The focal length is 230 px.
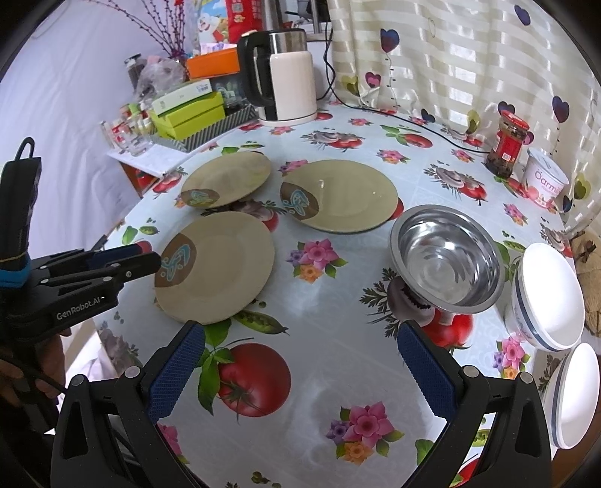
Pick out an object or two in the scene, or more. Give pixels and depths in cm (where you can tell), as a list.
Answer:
- steel bowl [446,258]: 22.3 cm
- red-lidded jar [506,146]
- white tub [544,180]

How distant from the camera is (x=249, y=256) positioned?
0.245m

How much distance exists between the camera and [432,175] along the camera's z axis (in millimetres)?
317

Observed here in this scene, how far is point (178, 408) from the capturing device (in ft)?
0.518

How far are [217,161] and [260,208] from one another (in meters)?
0.155

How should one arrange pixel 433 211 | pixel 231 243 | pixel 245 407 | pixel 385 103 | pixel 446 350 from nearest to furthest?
pixel 446 350, pixel 245 407, pixel 433 211, pixel 231 243, pixel 385 103

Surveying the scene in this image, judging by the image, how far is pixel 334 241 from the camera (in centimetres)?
25.4

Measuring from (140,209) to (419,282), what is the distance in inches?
17.72

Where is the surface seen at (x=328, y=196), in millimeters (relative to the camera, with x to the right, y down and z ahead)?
(37, -76, 292)

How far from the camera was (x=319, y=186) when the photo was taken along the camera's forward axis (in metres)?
0.302

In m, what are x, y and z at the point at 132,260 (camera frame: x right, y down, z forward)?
(-0.132, 0.004, 0.147)

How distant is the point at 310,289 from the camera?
22.2 centimetres

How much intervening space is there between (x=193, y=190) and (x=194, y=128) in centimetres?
26.9

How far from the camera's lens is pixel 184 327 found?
0.306 feet

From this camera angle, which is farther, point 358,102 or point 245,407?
point 358,102

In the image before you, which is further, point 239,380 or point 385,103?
point 385,103

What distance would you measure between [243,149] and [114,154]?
0.712 metres

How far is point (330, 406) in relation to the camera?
156 millimetres
